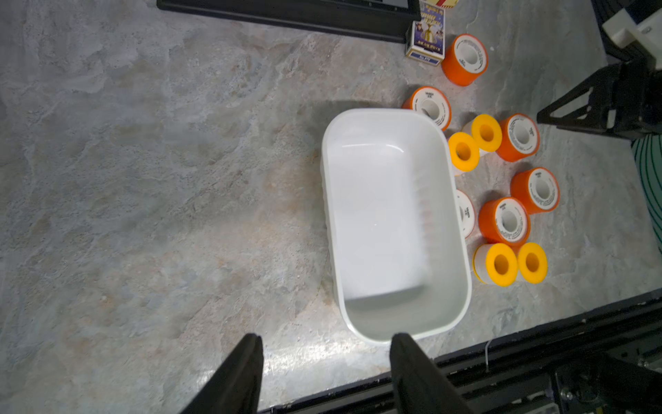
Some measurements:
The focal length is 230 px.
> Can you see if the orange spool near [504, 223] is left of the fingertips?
No
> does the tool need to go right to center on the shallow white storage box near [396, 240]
Yes
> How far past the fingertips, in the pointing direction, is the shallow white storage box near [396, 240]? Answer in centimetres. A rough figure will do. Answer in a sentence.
The axial distance from the jaws to the shallow white storage box near [396, 240] is 21 cm.
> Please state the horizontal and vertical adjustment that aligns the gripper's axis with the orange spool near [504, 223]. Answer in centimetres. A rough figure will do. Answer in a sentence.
The sideways and vertical offset from the gripper's axis to the orange spool near [504, 223] is 28 cm to the right and 10 cm down.
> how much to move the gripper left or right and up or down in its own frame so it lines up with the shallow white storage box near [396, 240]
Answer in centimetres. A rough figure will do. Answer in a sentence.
The sideways and vertical offset from the gripper's axis to the shallow white storage box near [396, 240] is 10 cm to the right and 9 cm down.
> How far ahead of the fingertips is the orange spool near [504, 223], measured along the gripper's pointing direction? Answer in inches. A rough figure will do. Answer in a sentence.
Along the gripper's pointing direction, the orange spool near [504, 223] lies ahead of the fingertips by 10 in.
